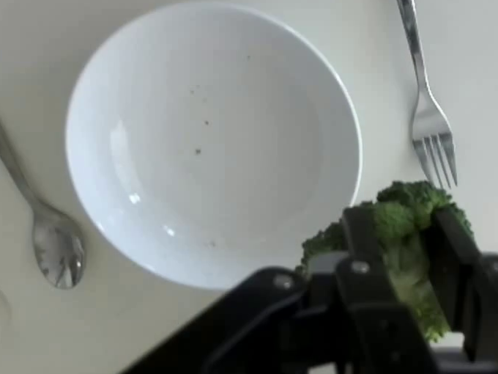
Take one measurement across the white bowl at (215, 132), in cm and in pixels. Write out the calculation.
True size ~ 17.8 cm
Opposite edges: (114, 245), (304, 39)
Size in pixels = sqrt((304 - 114)**2 + (245 - 39)**2) = 280 px
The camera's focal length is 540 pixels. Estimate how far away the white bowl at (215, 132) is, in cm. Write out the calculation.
Distance = focal length * true size / size in pixels = 540 * 17.8 / 280 = 34.3 cm
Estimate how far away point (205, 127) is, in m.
0.37
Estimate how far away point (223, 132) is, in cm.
37.4
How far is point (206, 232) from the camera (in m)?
0.39
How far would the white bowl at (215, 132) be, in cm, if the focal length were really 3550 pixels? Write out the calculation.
Distance = focal length * true size / size in pixels = 3550 * 17.8 / 280 = 225.7 cm
